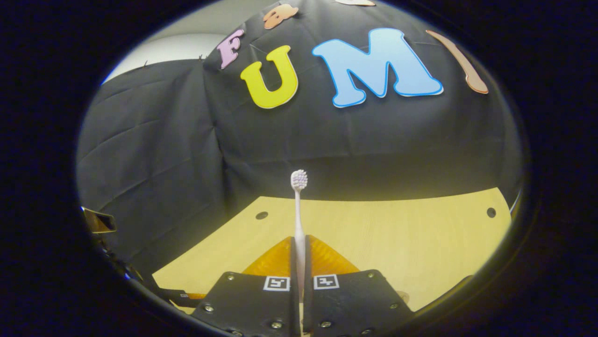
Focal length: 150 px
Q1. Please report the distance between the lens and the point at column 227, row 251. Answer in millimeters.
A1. Estimated at 373 millimeters.

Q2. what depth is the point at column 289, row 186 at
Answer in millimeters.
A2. Estimated at 664 millimeters.

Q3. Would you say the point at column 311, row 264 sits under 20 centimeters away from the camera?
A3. yes

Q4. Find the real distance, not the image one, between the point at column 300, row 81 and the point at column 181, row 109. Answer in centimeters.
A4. The distance is about 70.9 centimeters.

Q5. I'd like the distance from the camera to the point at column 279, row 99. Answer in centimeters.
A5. It's 51.8 centimeters away.

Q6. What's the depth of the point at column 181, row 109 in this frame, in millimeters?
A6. It's 597 millimeters away.

